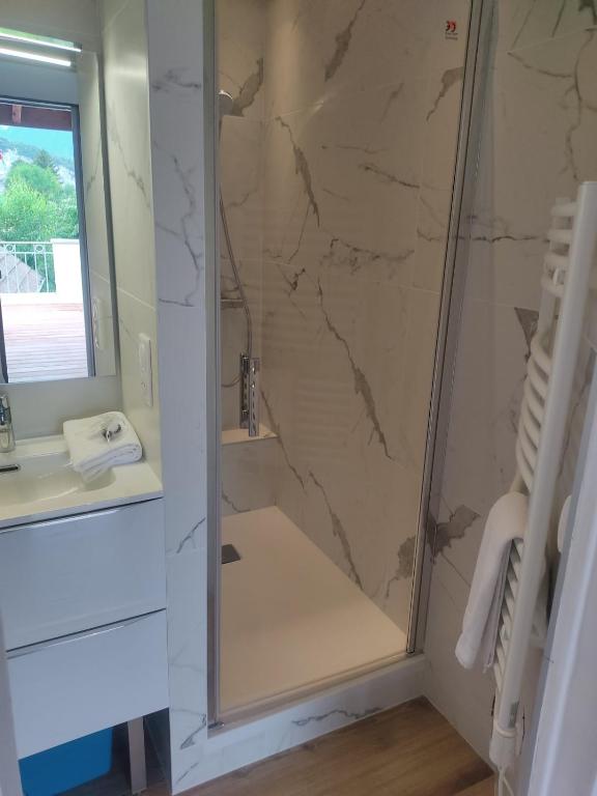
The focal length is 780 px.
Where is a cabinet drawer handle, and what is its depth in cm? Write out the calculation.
Position in the image: (73, 637)
Edges: (6, 656), (159, 612)
Apparent size = √((159 - 6)² + (656 - 612)²) = 159 px
True size ≈ 38.3 cm
Distance from the camera = focal length · true size / apparent size = 780 · 38.3 / 159 = 187.9 cm
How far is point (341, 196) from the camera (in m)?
2.796
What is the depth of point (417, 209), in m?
2.391
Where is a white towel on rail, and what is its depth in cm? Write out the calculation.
Position in the image: (489, 579)
Edges: (468, 666), (512, 492)
Apparent size = √((512 - 468)² + (666 - 492)²) = 179 px
True size ≈ 39.8 cm
Distance from the camera = focal length · true size / apparent size = 780 · 39.8 / 179 = 173.4 cm
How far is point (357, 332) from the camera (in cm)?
281.0
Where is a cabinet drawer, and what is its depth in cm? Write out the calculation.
Position in the image: (87, 682)
Edges: (15, 715), (164, 647)
Apparent size = √((164 - 15)² + (715 - 647)²) = 164 px
True size ≈ 41.7 cm
Distance from the camera = focal length · true size / apparent size = 780 · 41.7 / 164 = 198.3 cm
